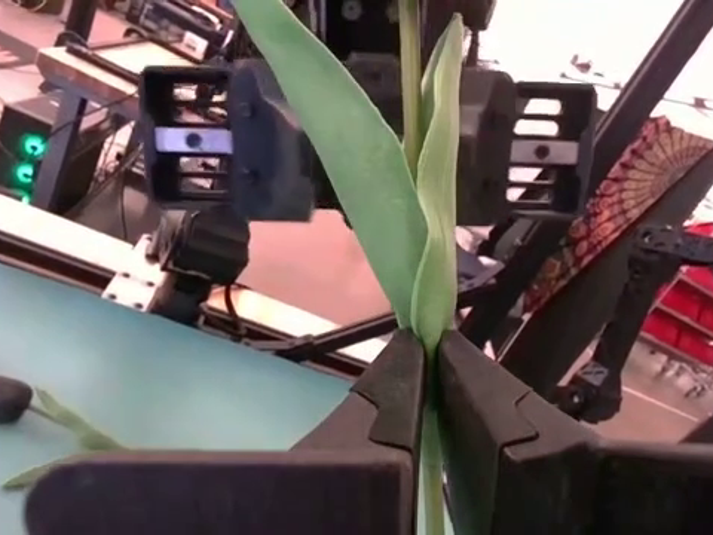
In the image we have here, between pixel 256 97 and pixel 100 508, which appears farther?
pixel 256 97

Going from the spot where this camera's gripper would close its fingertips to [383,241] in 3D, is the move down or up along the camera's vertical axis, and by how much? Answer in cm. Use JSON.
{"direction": "up", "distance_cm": 2.5}

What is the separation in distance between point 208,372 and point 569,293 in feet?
8.010

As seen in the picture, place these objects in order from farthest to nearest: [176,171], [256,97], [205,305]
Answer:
[205,305], [176,171], [256,97]

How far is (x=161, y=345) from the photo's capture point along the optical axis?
560mm

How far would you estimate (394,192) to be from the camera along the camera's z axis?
0.099 m

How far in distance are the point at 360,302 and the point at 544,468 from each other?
2994mm

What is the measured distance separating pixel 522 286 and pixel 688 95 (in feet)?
13.821

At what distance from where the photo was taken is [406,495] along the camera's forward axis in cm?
3.6

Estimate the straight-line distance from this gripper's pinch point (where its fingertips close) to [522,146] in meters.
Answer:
0.113

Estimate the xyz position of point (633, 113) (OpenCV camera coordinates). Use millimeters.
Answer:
(307, -171, 515)

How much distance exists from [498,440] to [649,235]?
30.63 inches

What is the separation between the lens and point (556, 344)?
2564 millimetres

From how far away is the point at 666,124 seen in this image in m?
2.351

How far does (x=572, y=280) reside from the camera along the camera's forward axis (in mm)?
2610

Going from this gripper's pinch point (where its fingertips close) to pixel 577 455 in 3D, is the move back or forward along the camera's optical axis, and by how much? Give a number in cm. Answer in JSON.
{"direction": "back", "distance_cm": 6.7}

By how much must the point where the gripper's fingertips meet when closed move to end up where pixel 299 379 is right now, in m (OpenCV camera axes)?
(-0.086, 0.118, 0.486)

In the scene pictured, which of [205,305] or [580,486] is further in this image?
[205,305]

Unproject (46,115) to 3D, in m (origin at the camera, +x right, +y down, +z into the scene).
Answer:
(-1.214, -0.598, 1.953)

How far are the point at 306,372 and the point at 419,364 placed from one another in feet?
1.768

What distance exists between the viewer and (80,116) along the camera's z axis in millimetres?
1495

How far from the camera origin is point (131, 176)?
2.617 metres

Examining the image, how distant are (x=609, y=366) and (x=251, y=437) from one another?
1.751 feet

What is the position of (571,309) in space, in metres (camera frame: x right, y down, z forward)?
(1.166, 0.230, 2.543)

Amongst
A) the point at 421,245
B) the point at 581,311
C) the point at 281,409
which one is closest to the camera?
the point at 421,245

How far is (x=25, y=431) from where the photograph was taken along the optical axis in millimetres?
410
